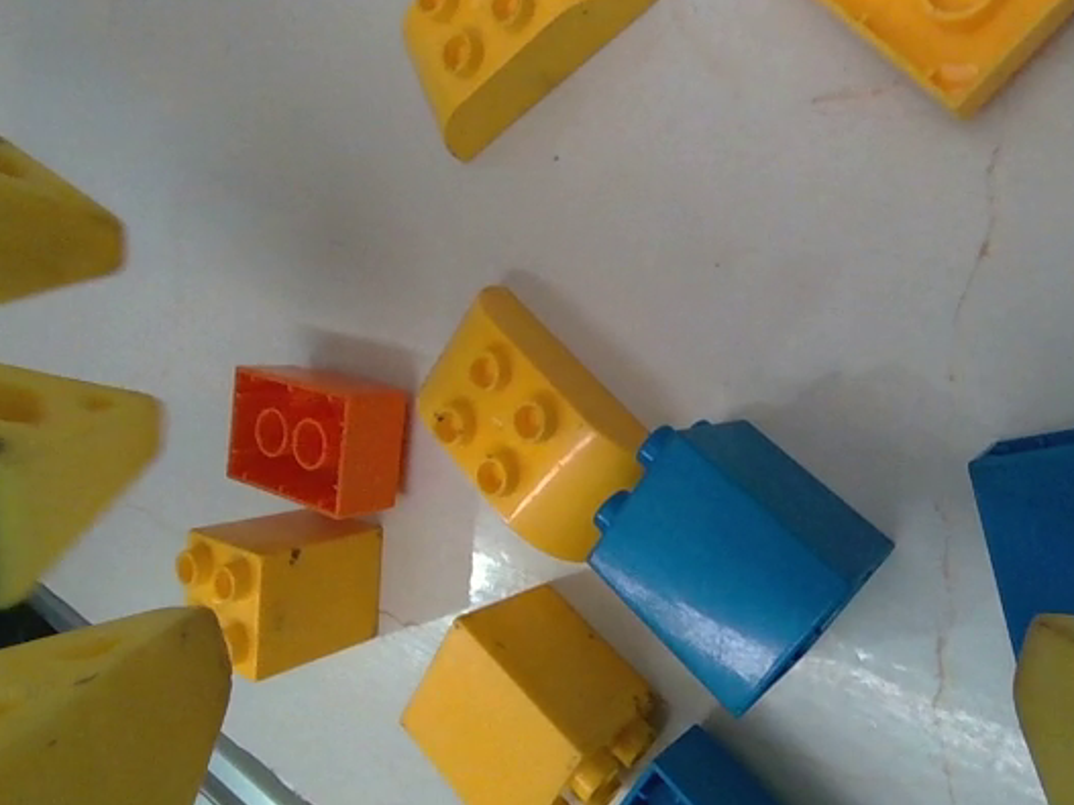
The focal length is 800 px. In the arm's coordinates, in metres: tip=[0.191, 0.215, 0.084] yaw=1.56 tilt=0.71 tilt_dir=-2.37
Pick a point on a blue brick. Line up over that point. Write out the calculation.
Blue brick: pixel (738, 559)
Spot straight below the gripper: (758, 575)
Error right in the image ≈ -0.004 m
Error up in the image ≈ 0.002 m
Image right, in the arm's axes = (cos(yaw), sin(yaw)) = (cos(1.56), sin(1.56)) = (0.011, 1.000)
Image up, in the arm's axes = (-sin(yaw), cos(yaw)) = (-1.000, 0.011)
Move = error right * image right + error up * image up = -0.004 * (0.011, 1.000) + 0.002 * (-1.000, 0.011) = (-0.002, -0.004) m
Goal = tip + move = (0.191, 0.215) + (-0.002, -0.004) = (0.189, 0.211) m
Length of the move = sqrt((-0.002)^2 + (-0.004)^2) = 0.004 m
Lined up before moving (within 0.02 m)? 0.004 < 0.02, so yes
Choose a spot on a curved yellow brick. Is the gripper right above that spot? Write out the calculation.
Curved yellow brick: pixel (530, 416)
Spot straight below the gripper: (758, 575)
Error right in the image ≈ -0.055 m
Error up in the image ≈ 0.023 m
Image right, in the arm's axes = (cos(yaw), sin(yaw)) = (cos(1.56), sin(1.56)) = (0.011, 1.000)
Image up, in the arm's axes = (-sin(yaw), cos(yaw)) = (-1.000, 0.011)
Move = error right * image right + error up * image up = -0.055 * (0.011, 1.000) + 0.023 * (-1.000, 0.011) = (-0.024, -0.055) m
Goal = tip + move = (0.191, 0.215) + (-0.024, -0.055) = (0.167, 0.160) m
Length of the move = sqrt((-0.024)^2 + (-0.055)^2) = 0.060 m
Lined up (within 0.02 m)? 0.060 >= 0.02, so no
